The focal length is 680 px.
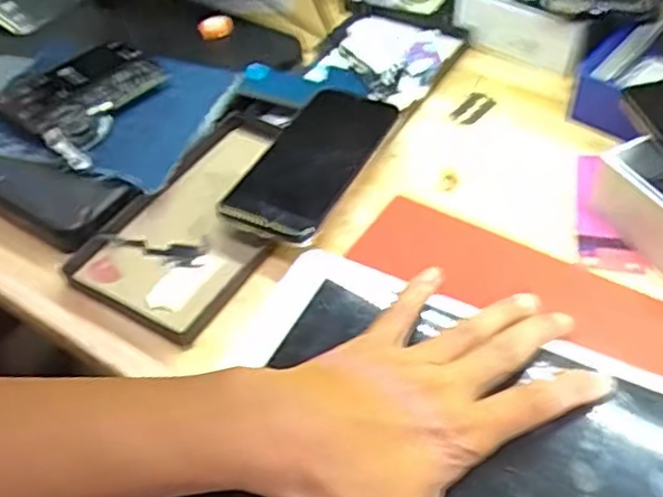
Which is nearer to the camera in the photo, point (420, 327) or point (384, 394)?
point (384, 394)

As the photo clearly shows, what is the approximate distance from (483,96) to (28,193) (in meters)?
0.322

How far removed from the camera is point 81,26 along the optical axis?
52.3 cm

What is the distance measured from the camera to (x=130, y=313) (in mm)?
393

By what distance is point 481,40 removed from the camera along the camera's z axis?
1.732 feet

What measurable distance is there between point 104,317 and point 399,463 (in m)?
0.201

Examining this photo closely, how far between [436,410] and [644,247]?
0.593ft

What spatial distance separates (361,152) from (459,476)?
21.6 cm

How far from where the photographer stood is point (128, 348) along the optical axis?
384 millimetres

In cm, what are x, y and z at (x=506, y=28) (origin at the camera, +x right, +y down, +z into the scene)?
(13.3, -16.7, 51.6)

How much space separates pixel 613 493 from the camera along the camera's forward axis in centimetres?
29.9

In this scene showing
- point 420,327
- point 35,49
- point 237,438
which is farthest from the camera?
point 35,49

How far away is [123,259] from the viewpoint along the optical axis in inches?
16.73

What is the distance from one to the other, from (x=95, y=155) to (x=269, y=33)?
19.1 centimetres

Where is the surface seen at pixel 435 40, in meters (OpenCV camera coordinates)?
(0.083, -0.167, 0.546)

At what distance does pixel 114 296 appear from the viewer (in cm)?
40.2

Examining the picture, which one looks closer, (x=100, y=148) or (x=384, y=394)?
(x=384, y=394)

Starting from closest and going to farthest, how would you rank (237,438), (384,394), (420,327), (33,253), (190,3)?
(237,438) < (384,394) < (420,327) < (33,253) < (190,3)

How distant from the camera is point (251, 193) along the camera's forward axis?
0.434 meters

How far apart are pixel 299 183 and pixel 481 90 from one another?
0.175 metres

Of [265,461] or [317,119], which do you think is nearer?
[265,461]

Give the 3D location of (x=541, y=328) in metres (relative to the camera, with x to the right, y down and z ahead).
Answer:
(0.108, 0.041, 0.348)

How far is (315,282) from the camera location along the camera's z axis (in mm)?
390
